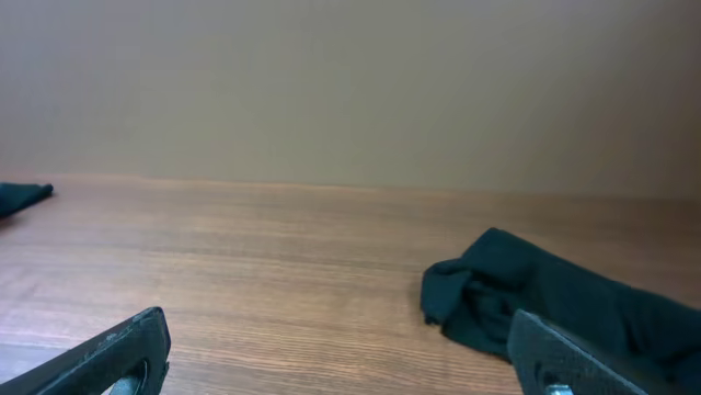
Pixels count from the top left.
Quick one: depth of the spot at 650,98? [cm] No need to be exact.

It's roughly 52 centimeters from the lens.

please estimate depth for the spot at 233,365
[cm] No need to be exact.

Approximately 30 centimeters.

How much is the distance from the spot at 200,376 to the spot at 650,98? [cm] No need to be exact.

It comes to 68 centimeters.

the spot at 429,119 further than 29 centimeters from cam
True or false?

True.

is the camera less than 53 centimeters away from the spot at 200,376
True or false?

True.

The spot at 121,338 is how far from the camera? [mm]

74 millimeters from the camera.

